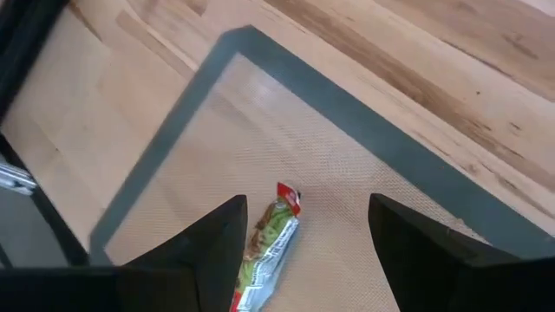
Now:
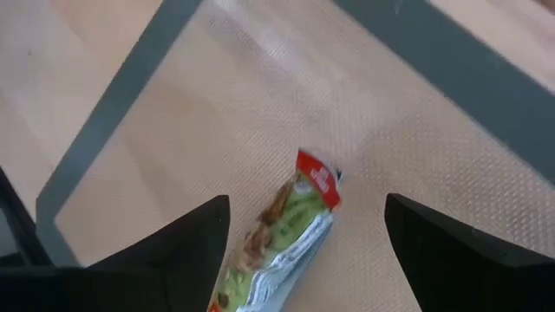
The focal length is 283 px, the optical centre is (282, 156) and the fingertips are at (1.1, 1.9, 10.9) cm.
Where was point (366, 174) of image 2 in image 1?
[317, 193]
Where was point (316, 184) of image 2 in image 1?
[288, 201]
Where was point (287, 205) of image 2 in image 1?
[272, 216]
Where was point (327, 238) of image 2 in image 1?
[296, 234]
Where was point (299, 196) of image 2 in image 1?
[278, 210]
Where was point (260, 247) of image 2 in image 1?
[257, 244]
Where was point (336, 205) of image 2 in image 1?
[298, 213]
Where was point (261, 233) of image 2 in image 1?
[257, 235]
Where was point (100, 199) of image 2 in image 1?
[141, 229]
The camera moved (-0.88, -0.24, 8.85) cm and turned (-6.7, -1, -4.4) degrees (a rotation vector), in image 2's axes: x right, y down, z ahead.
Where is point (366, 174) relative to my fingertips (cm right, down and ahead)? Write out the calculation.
Match in image 1: (317, 193)
Lens distortion: small
Without the rotation = (317, 193) rotated by (6.7, 1, 4.4) degrees = (320, 163)
Parallax in x = 320 − 366 = -46 px
Pixels from centre = 320 − 282 = 38 px
Depth = (focal length × move right − pixels from centre × move ahead) ÷ parallax = (283 × (-0.88) − 38 × 8.85) ÷ (-46) = (-249.04 − 336.3) ÷ (-46) = -585.34 ÷ (-46) = 12.7 cm
Right of the camera = (x − centre x) × depth ÷ focal length = (366 − 282) × 12.7 ÷ 283 = 3.8 cm
Down from the camera = (y − centre y) × depth ÷ focal length = (174 − 156) × 12.7 ÷ 283 = 0.8 cm
Offset = (right, down, depth) − fingertips = (3.8, 0.8, 12.7) − (1.1, 1.9, 10.9) = (2.7, -1.1, 1.8) cm
If I closed now, would that point be between the fingertips? no
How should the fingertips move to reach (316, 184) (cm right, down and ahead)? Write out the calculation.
Match in image 1: (288, 201)
Lens distortion: small
Without the rotation = (288, 201) rotated by (6.7, 1, 4.4) degrees = (291, 168)
Parallax in x = 291 − 316 = -25 px
Pixels from centre = 291 − 282 = 9 px
Depth = (focal length × move right − pixels from centre × move ahead) ÷ parallax = (283 × (-0.88) − 9 × 8.85) ÷ (-25) = (-249.04 − 79.65) ÷ (-25) = -328.69 ÷ (-25) = 13.1 cm
Right of the camera = (x − centre x) × depth ÷ focal length = (316 − 282) × 13.1 ÷ 283 = 1.6 cm
Down from the camera = (y − centre y) × depth ÷ focal length = (184 − 156) × 13.1 ÷ 283 = 1.3 cm
Offset = (right, down, depth) − fingertips = (1.6, 1.3, 13.1) − (1.1, 1.9, 10.9) = (0.5, -0.6, 2.2) cm
If I closed now, would that point be between the fingertips? no
